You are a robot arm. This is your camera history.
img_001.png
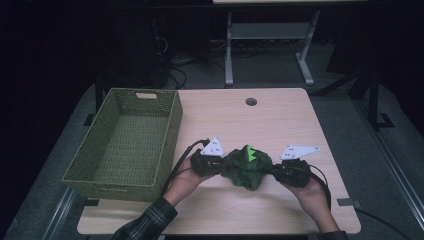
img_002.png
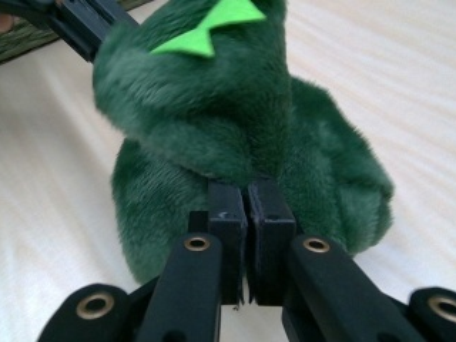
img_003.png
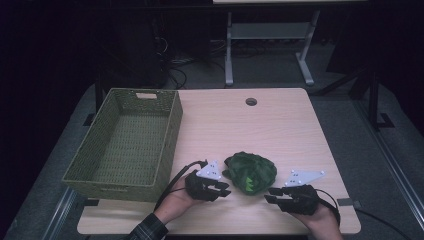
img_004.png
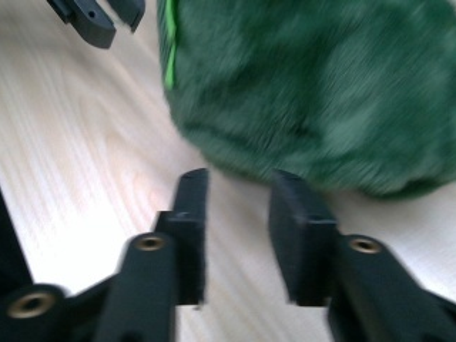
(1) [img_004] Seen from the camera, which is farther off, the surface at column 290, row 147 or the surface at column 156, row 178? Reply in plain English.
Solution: It would be the surface at column 156, row 178.
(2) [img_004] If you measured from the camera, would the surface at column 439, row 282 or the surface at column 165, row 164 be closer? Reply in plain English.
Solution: I'd say the surface at column 439, row 282.
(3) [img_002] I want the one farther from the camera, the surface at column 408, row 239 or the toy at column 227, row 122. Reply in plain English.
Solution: The surface at column 408, row 239 is further.
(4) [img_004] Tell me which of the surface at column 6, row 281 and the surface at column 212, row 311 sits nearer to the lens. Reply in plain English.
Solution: The surface at column 212, row 311 is the nearer one.
